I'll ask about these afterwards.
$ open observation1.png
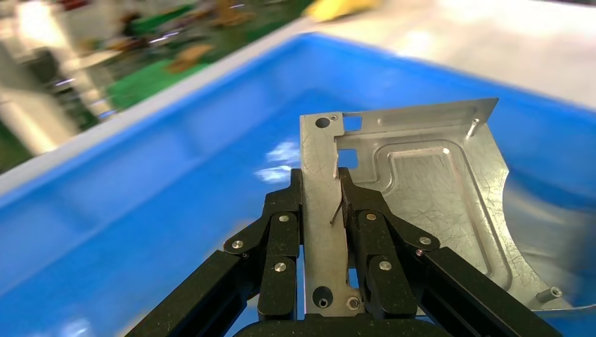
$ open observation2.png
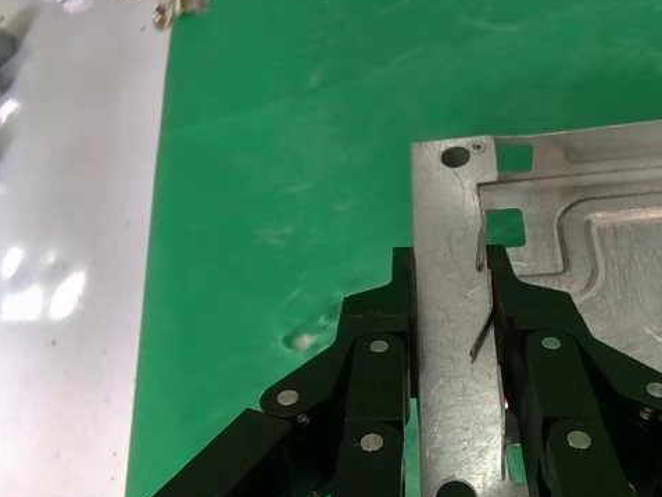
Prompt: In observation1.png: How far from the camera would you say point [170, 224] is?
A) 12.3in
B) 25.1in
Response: A

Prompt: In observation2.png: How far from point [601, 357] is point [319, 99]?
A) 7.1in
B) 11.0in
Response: A

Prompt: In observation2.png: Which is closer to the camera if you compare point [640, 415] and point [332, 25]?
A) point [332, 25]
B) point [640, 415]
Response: B

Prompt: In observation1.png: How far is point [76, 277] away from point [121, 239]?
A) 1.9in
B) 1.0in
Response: A

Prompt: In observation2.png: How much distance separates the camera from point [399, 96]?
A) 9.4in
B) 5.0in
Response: A

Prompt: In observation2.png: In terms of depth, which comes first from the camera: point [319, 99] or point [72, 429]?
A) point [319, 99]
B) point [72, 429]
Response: A

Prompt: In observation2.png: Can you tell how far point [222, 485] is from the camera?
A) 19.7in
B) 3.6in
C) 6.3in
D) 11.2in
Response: B

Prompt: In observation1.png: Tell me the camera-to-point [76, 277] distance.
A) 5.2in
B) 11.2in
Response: B

